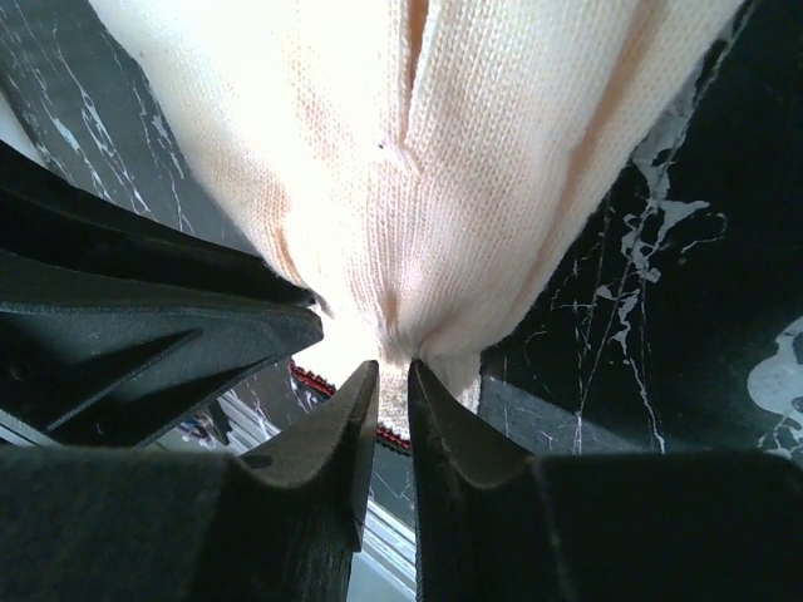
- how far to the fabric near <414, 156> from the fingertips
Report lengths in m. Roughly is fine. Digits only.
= 0.07
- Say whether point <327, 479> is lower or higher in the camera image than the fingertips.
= lower
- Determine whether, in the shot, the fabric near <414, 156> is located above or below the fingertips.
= above
